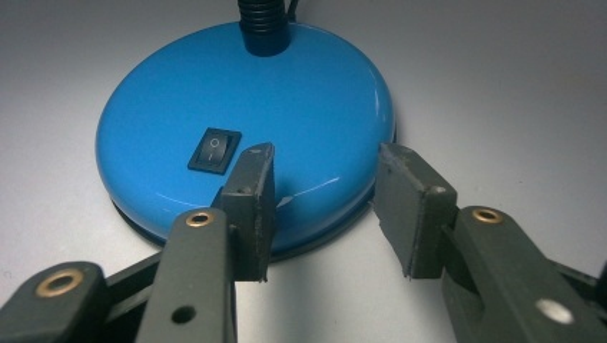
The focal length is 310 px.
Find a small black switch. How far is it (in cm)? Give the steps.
Location: (211, 157)
Edges: (199, 143), (229, 158)
Size in pixels = √((229 − 199)² + (158 − 143)²) = 34 px
True size ≈ 1.4 cm
Depth = focal length × true size / size in pixels = 310 × 1.4 / 34 = 12.8 cm
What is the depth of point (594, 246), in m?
0.122
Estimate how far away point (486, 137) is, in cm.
15.5
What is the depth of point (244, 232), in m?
0.073
